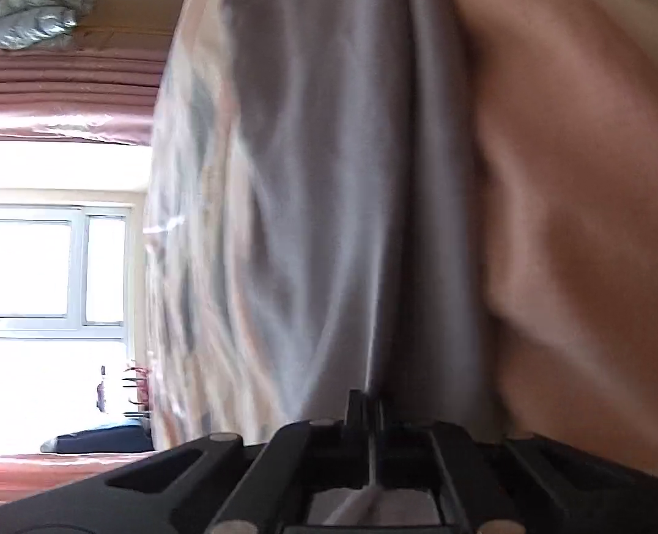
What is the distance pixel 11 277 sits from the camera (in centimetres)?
240.8

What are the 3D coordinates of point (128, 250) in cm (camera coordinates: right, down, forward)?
(-130.9, -11.5, 275.3)

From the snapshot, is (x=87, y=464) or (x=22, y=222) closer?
(x=87, y=464)

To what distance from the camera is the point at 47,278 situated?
8.279ft

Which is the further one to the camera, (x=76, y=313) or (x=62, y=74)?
(x=76, y=313)

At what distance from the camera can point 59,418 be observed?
230.0cm

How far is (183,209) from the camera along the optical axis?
0.612m

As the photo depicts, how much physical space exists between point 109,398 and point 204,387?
215.8cm

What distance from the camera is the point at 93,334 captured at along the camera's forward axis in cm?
259.5

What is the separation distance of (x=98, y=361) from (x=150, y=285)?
1.828m

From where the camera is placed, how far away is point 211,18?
1.754 feet

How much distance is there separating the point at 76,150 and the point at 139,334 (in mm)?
1181

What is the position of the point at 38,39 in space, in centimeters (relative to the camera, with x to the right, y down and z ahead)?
(-137.3, -106.5, 159.7)

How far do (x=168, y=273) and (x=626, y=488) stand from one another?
0.807m

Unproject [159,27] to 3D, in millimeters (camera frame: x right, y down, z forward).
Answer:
(-939, -1301, 2099)

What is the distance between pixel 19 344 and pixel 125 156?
137.0 centimetres

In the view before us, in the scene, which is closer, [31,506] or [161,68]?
[31,506]

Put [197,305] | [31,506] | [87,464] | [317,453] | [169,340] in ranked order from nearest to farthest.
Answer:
[31,506], [317,453], [197,305], [169,340], [87,464]

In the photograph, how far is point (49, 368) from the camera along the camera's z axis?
240.5 centimetres

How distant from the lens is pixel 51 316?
249.9 centimetres

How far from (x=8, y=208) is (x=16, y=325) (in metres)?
0.763

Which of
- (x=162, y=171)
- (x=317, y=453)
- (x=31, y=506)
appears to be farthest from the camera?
(x=162, y=171)

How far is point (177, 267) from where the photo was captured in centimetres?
68.4
